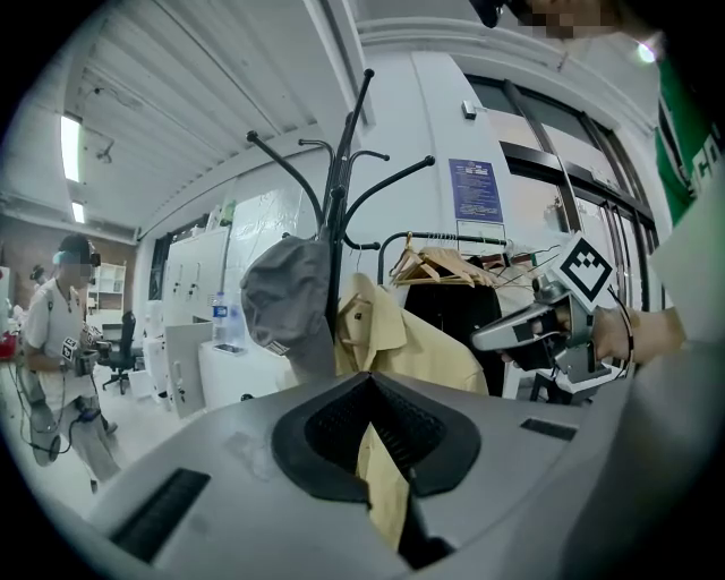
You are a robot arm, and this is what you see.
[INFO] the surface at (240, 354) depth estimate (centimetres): 54
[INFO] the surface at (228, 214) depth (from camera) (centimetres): 72
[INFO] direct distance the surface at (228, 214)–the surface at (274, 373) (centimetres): 83
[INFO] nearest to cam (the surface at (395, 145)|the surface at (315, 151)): surface at (395, 145)
